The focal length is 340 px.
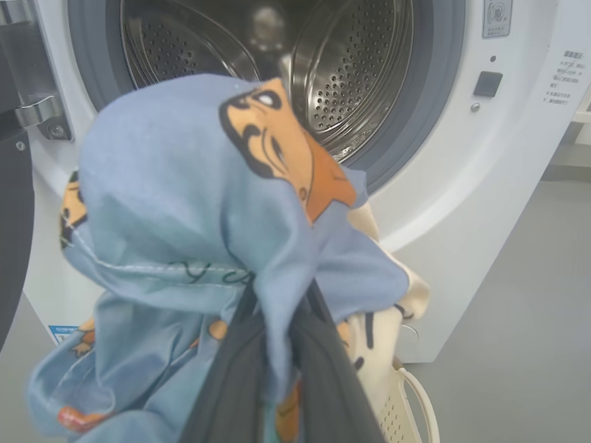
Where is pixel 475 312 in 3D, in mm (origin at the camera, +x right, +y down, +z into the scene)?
(372, 188, 696)

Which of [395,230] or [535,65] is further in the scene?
[395,230]

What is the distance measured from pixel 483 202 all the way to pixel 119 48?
1.324 ft

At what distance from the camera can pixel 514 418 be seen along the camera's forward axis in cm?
51.8

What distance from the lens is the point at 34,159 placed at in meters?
0.332

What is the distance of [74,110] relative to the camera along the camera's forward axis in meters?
0.321

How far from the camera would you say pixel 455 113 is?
1.117 ft

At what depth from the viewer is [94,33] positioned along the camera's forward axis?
0.284 meters

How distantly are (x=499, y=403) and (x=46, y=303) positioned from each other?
27.44 inches

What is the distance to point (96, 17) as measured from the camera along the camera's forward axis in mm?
277

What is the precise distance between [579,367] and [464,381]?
0.244 m

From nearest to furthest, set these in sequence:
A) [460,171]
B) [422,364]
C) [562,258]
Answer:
[460,171] → [422,364] → [562,258]

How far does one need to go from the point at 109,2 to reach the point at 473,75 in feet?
1.071

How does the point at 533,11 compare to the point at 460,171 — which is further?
the point at 460,171

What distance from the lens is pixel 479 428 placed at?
50.0 centimetres

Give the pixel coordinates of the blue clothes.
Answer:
(182, 195)

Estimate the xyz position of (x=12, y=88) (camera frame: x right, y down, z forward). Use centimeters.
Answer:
(-23.0, -10.9, 26.6)

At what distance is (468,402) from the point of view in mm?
534
